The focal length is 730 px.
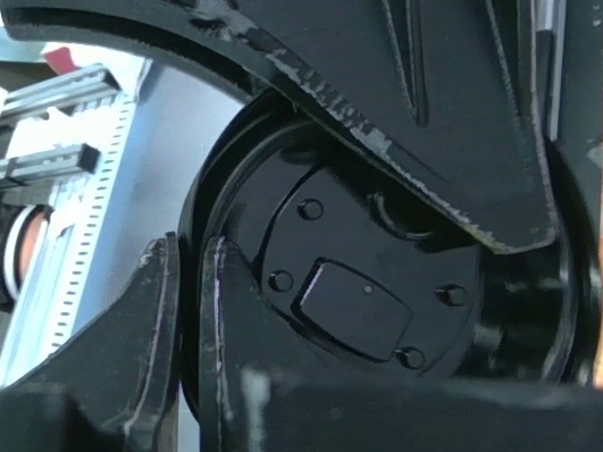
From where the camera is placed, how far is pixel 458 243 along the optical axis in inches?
6.24

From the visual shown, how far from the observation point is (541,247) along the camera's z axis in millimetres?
153

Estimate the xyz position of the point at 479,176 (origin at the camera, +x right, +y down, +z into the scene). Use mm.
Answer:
(33, -10, 146)

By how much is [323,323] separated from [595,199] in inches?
14.36

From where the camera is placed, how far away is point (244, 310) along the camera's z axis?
0.103 metres

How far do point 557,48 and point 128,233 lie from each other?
432 millimetres

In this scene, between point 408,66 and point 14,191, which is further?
point 14,191

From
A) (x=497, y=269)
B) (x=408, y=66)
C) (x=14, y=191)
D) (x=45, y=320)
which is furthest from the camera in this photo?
(x=14, y=191)

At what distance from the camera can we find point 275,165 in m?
0.149

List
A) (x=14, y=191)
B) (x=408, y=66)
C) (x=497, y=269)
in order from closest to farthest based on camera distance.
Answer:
(x=408, y=66)
(x=497, y=269)
(x=14, y=191)

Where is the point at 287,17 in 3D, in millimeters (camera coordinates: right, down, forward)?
(-3, -37, 130)

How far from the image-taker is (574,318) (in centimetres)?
15.5

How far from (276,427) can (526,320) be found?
0.133 meters

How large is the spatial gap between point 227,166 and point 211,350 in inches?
2.43

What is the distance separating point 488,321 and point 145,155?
0.649m

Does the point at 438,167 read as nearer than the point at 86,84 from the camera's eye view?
Yes

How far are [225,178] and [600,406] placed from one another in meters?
0.115

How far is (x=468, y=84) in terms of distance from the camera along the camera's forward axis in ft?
0.472

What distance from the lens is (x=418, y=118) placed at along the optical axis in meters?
0.141

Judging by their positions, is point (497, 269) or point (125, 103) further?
point (125, 103)

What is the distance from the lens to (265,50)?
0.126 meters

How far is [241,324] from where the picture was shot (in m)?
0.098

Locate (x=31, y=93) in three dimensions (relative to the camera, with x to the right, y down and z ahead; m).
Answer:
(-0.367, -0.179, 0.944)
